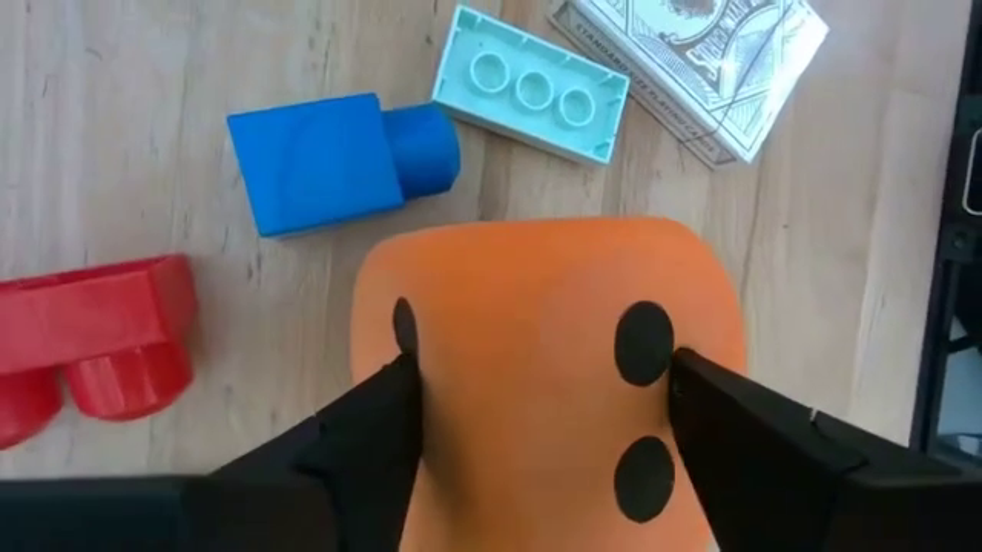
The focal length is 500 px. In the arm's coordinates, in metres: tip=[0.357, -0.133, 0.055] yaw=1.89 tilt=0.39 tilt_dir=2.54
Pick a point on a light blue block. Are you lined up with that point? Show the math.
Light blue block: at (528, 85)
Where the gripper would land: (540, 367)
Gap right in the picture ≈ 0.018 m, ignoring height (the point only appears left of the landing spot because of the viewpoint)
Gap up in the picture ≈ 0.075 m
Picture right, in the arm's axes = (cos(yaw), sin(yaw)) = (cos(1.89), sin(1.89)) = (-0.314, 0.949)
Picture up, in the arm's axes = (-sin(yaw), cos(yaw)) = (-0.949, -0.314)
Move = gap right × picture right + gap up × picture up = 0.018 × (-0.314, 0.949) + 0.075 × (-0.949, -0.314) = (-0.077, -0.006) m
Target = tip + move = (0.357, -0.133) + (-0.077, -0.006) = (0.280, -0.139) m
Length of the move = √((-0.077)² + (-0.006)²) = 0.077 m
Lined up (within 0.02 m)? 0.077 ≥ 0.02, so no
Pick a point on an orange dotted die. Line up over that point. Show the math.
Orange dotted die: at (536, 307)
Where the gripper would land: (540, 367)
Gap right in the picture ≈ -0.009 m
Gap up in the picture ≈ 0.017 m
Picture right, in the arm's axes = (cos(yaw), sin(yaw)) = (cos(1.89), sin(1.89)) = (-0.314, 0.949)
Picture up, in the arm's axes = (-sin(yaw), cos(yaw)) = (-0.949, -0.314)
Move = gap right × picture right + gap up × picture up = -0.009 × (-0.314, 0.949) + 0.017 × (-0.949, -0.314) = (-0.013, -0.014) m
Target = tip + move = (0.357, -0.133) + (-0.013, -0.014) = (0.344, -0.147) m
Length of the move = √((-0.013)² + (-0.014)²) = 0.019 m
Lined up already (within 0.02 m)? 0.019 < 0.02, so yes
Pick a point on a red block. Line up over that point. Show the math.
Red block: at (92, 338)
Where the gripper would land: (540, 367)
Gap right in the picture ≈ -0.096 m
Gap up in the picture ≈ 0.005 m
Picture right, in the arm's axes = (cos(yaw), sin(yaw)) = (cos(1.89), sin(1.89)) = (-0.314, 0.949)
Picture up, in the arm's axes = (-sin(yaw), cos(yaw)) = (-0.949, -0.314)
Move = gap right × picture right + gap up × picture up = -0.096 × (-0.314, 0.949) + 0.005 × (-0.949, -0.314) = (0.025, -0.093) m
Target = tip + move = (0.357, -0.133) + (0.025, -0.093) = (0.382, -0.226) m
Length of the move = √(0.025² + (-0.093)²) = 0.096 m
Lined up already (within 0.02 m)? 0.096 ≥ 0.02, so no
